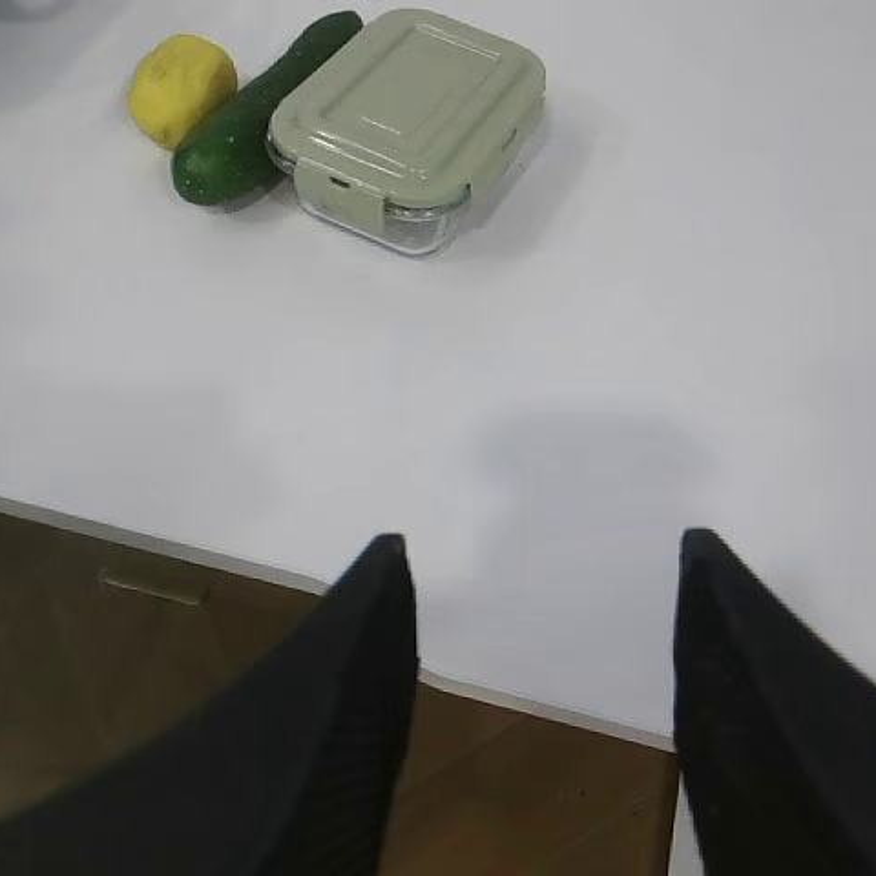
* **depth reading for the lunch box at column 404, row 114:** 43.5 cm.
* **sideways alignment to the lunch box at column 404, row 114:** 5.9 cm left.
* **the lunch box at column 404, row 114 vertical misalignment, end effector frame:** 2.2 cm up.
